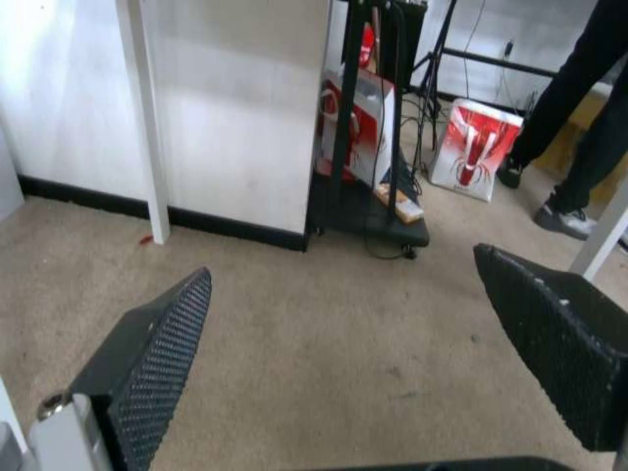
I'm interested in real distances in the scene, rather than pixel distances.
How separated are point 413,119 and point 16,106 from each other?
2.03m

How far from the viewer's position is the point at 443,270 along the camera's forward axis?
1.06 meters

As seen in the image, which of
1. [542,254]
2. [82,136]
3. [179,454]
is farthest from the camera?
[542,254]

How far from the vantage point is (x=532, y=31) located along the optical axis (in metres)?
2.49

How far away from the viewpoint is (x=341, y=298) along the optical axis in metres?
0.89

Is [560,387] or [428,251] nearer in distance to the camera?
[560,387]

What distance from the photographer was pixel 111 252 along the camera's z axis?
86.3cm

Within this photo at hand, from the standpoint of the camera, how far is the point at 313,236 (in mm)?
1066

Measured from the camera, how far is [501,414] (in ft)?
2.40

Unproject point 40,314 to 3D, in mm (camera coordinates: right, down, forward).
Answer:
(-624, 124, 701)

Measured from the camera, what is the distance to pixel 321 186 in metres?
1.14

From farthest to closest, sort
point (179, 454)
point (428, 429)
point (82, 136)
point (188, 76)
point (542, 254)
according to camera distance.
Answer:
point (542, 254) > point (82, 136) > point (188, 76) > point (428, 429) > point (179, 454)

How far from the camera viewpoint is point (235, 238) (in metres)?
0.99

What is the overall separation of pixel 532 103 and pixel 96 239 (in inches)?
122.44

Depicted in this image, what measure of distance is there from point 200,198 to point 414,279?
689mm

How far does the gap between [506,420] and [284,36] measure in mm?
849

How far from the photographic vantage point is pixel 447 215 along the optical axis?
132.9 centimetres

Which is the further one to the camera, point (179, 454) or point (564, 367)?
point (179, 454)

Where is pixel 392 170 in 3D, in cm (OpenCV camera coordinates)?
(24.2, -17.0, 101.0)

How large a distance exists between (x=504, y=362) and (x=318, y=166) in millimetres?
756

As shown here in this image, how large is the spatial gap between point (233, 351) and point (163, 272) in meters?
0.29

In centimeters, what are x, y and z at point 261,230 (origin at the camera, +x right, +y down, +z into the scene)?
(-16.8, -2.5, 97.5)
